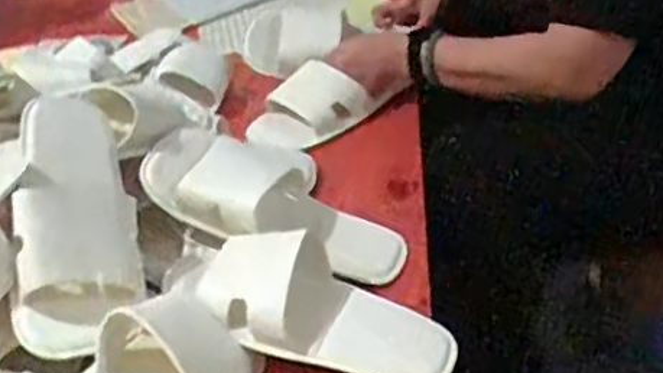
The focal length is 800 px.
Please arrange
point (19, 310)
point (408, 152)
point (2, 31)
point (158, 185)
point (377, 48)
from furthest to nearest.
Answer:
1. point (2, 31)
2. point (377, 48)
3. point (408, 152)
4. point (158, 185)
5. point (19, 310)

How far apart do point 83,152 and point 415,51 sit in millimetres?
374

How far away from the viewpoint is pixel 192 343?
0.654m

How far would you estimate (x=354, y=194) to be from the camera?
0.879 metres

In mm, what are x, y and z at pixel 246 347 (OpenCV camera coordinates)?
(-71, 133, 668)

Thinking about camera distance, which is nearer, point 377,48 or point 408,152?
point 408,152

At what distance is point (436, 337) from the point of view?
2.247ft

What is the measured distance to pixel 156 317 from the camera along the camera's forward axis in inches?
25.43

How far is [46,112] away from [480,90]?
0.459 metres

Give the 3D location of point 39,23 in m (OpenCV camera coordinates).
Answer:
(-0.533, -0.297, 1.449)

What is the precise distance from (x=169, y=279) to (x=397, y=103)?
33.7cm

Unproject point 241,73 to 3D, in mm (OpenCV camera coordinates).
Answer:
(-113, -143, 1013)

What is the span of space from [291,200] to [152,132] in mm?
154

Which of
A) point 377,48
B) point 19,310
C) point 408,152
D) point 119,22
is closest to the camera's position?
point 19,310

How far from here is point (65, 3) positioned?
142.9cm

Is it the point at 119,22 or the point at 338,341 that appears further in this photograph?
the point at 119,22

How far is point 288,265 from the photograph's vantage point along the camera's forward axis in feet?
2.224

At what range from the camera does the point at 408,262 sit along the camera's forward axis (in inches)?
30.05

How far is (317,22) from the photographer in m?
1.023

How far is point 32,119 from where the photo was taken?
2.389ft

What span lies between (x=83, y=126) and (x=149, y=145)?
64 mm

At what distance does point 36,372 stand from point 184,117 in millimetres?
291

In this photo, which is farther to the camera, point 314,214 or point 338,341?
point 314,214
